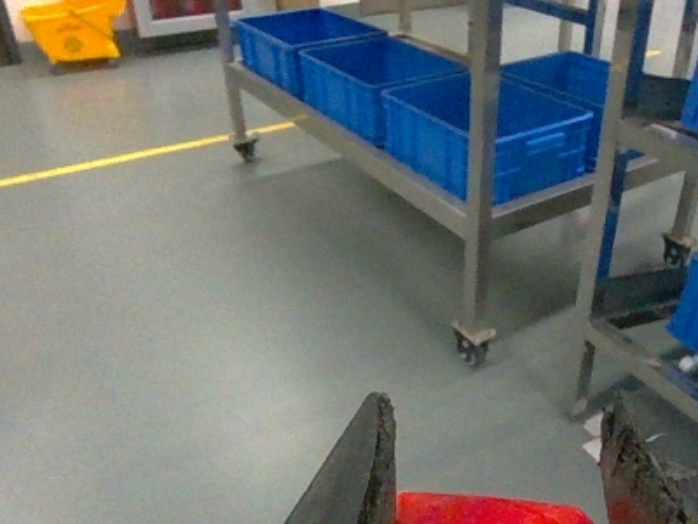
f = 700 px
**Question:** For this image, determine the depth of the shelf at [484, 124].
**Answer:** Around 4ft

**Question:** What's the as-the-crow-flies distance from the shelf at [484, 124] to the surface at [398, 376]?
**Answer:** Around 2ft

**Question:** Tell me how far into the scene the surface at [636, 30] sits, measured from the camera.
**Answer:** Around 3ft

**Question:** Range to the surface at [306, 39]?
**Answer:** Around 8ft

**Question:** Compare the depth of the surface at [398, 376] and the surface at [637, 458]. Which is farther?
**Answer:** The surface at [398, 376]

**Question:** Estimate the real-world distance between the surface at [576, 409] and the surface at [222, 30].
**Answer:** Around 6ft

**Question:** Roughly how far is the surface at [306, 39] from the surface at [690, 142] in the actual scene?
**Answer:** Around 6ft

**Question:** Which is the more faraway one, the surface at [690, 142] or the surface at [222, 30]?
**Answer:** The surface at [222, 30]

